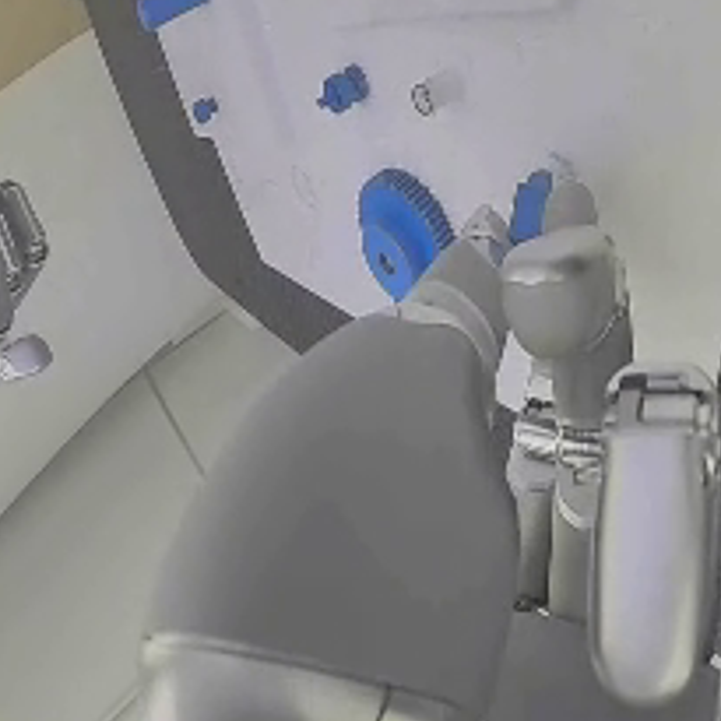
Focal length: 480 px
<question>the depth at the gear at (399,237)? Answer in cm. Leave out the unit.</question>
<answer>21.0</answer>
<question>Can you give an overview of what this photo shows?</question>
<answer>A grey robotic hand with silver metal parts reaches over a pale work surface with a dark edge. Several blue parts lie on the surface, including a round toothed one, along with a small clear or whitish piece. A light tiled floor can be seen below.</answer>
<question>Depth of point (50,163) from the viewer? Answer in cm. Leave out the unit.</question>
<answer>121.0</answer>
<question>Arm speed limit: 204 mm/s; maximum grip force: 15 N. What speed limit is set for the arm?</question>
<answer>204 mm/s</answer>
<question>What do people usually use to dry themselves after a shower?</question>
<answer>A towel</answer>
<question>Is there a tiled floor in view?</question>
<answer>Yes, light floor tiles are visible on the left side of the photo.</answer>
